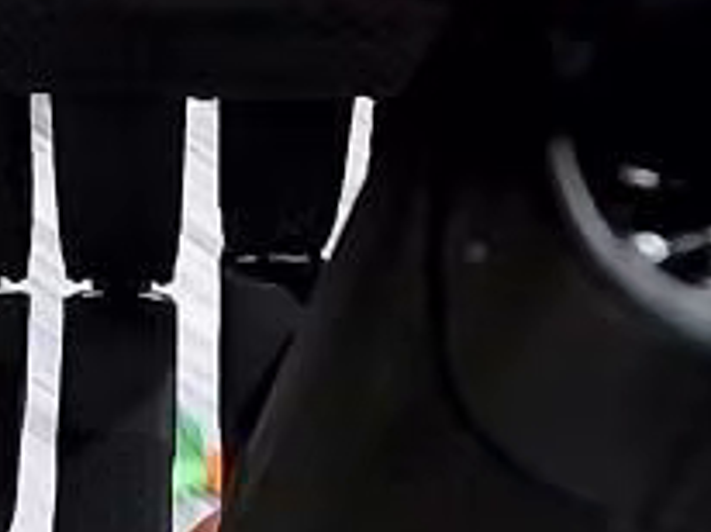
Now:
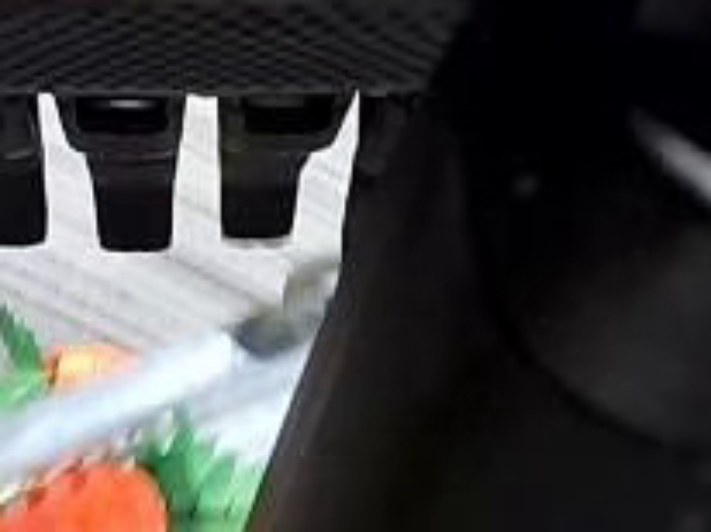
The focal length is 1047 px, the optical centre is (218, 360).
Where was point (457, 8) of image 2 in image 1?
on the gripper
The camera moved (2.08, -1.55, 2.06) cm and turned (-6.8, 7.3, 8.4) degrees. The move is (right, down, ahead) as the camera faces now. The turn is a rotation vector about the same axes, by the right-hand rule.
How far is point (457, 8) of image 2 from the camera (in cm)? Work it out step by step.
In image 1: it moves with the camera, so can't triangulate
Estimated depth ≈ 6.4 cm
